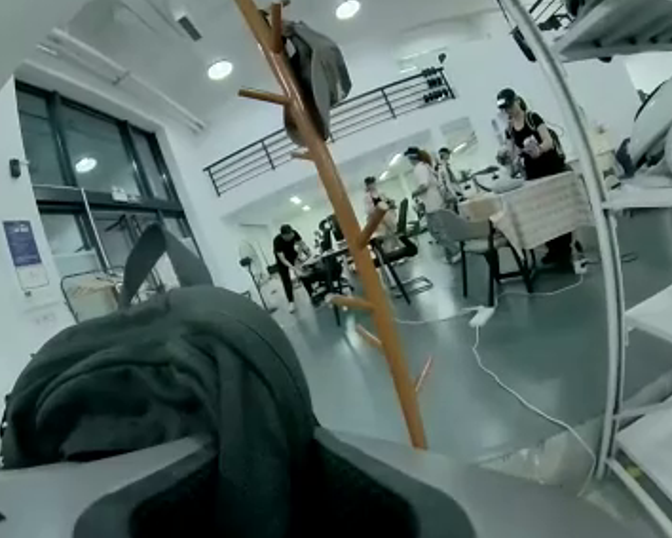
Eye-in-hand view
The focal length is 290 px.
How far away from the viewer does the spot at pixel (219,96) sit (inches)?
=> Roughly 214.2 in
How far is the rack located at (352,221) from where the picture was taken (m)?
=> Roughly 0.492 m
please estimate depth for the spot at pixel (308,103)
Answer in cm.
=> Roughly 47.1 cm
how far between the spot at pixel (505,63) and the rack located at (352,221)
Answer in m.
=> Roughly 6.343 m
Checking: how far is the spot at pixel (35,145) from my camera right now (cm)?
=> Roughly 227.3 cm
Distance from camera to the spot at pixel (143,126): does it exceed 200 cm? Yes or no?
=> Yes
